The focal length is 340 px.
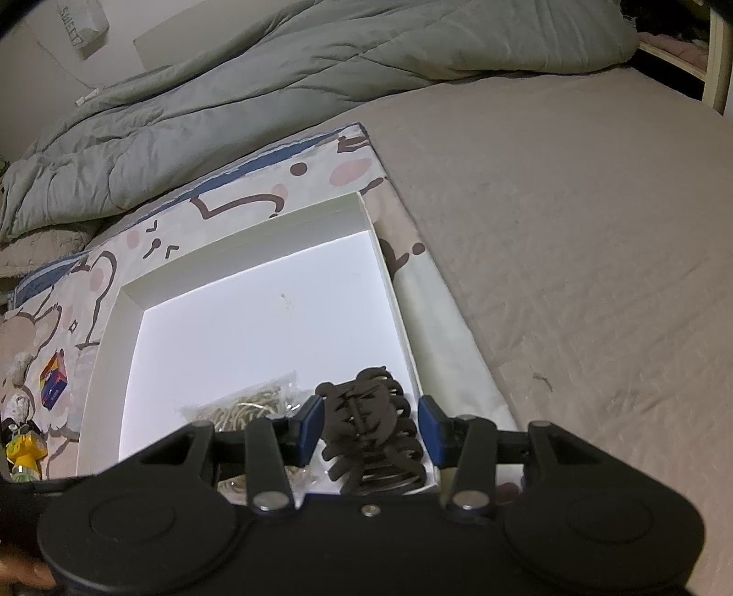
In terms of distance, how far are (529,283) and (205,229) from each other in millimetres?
422

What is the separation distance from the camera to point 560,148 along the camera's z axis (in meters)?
0.395

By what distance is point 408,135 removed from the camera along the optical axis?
48.5cm

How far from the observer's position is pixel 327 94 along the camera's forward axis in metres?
0.569

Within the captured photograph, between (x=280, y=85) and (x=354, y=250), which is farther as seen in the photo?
(x=280, y=85)

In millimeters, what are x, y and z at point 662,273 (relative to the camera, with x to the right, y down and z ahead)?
(295, -45, 252)

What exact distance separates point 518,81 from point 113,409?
89.4 centimetres

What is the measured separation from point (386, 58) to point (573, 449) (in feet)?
2.377

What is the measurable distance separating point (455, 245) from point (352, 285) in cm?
11.3

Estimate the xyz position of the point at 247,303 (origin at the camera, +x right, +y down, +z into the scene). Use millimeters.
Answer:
(-128, -14, 331)

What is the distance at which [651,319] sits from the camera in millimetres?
232

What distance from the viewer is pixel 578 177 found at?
1.160 ft

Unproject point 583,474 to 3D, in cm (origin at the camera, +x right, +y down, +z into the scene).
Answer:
(4.5, 3.3, 5.7)

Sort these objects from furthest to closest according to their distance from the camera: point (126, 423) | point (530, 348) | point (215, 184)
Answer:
point (215, 184) → point (126, 423) → point (530, 348)

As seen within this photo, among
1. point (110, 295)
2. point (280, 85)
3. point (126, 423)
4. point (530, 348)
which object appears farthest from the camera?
point (280, 85)

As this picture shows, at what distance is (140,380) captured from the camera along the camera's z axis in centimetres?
30.9

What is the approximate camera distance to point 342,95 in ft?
1.891

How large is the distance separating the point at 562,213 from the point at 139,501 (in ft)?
1.335

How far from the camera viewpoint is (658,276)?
252 mm

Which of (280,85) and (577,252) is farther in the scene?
(280,85)

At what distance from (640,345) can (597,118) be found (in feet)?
1.525

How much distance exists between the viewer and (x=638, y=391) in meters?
0.204
